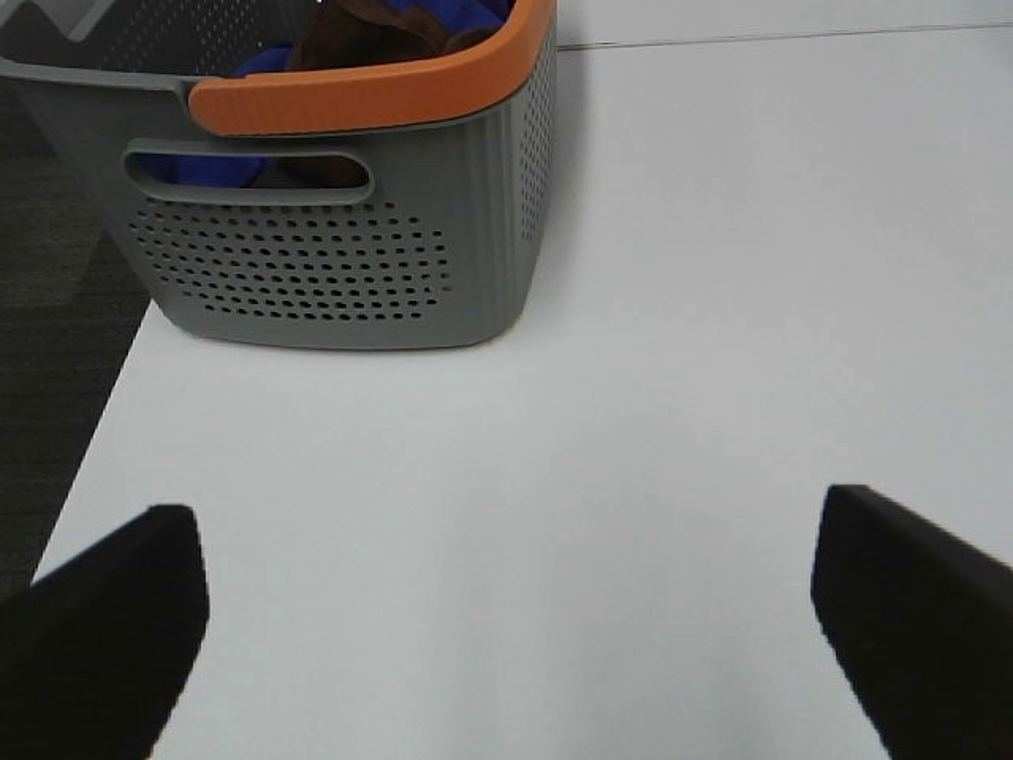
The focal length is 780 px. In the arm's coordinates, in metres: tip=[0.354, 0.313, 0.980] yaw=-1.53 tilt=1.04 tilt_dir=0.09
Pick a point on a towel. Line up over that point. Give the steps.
Towel: at (377, 26)
Spot straight below the gripper: below the picture
Offset right in the picture: about -0.086 m
Offset up in the picture: about 0.410 m
Picture right, in the arm's axes = (cos(yaw), sin(yaw)) = (cos(-1.53), sin(-1.53)) = (0.041, -0.999)
Picture up, in the arm's axes = (-sin(yaw), cos(yaw)) = (0.999, 0.041)
Move = offset right * picture right + offset up * picture up = -0.086 * (0.041, -0.999) + 0.410 * (0.999, 0.041) = (0.406, 0.103) m
New position = tip + move = (0.354, 0.313) + (0.406, 0.103) = (0.760, 0.416) m
Length of the move = sqrt(0.406^2 + 0.103^2) = 0.419 m
Lined up before the move (within 0.02 m)? 0.419 >= 0.02, so no
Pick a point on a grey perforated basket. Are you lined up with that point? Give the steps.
Grey perforated basket: at (334, 269)
Spot straight below the gripper: below the picture
Offset right in the picture: about -0.102 m
Offset up in the picture: about 0.245 m
Picture right, in the arm's axes = (cos(yaw), sin(yaw)) = (cos(-1.53), sin(-1.53)) = (0.041, -0.999)
Picture up, in the arm's axes = (-sin(yaw), cos(yaw)) = (0.999, 0.041)
Move = offset right * picture right + offset up * picture up = -0.102 * (0.041, -0.999) + 0.245 * (0.999, 0.041) = (0.241, 0.112) m
New position = tip + move = (0.354, 0.313) + (0.241, 0.112) = (0.595, 0.425) m
Length of the move = sqrt(0.241^2 + 0.112^2) = 0.266 m
Lined up (within 0.02 m)? 0.266 >= 0.02, so no
